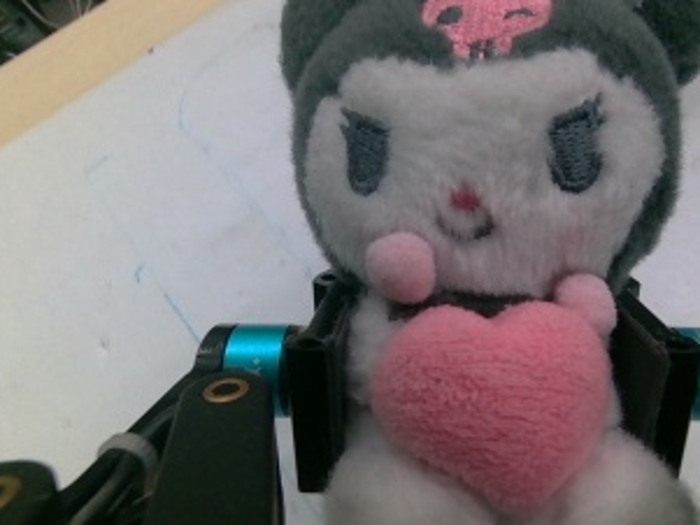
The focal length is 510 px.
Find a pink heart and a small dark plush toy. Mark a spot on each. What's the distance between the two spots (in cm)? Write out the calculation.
Pink heart: at (494, 386), depth ≈ 5.3 cm
Small dark plush toy: at (487, 156), depth ≈ 5.9 cm
Offset in the image plane ≈ 2.6 cm
Depth offset = 5.9 - 5.3 = 0.6 cm
Total distance = sqrt(offset in the image plane^2 + depth offset^2) = sqrt(2.6^2 + 0.6^2) = 2.7 cm
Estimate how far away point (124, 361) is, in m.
0.20
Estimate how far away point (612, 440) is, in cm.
6.3
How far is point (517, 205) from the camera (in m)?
0.06
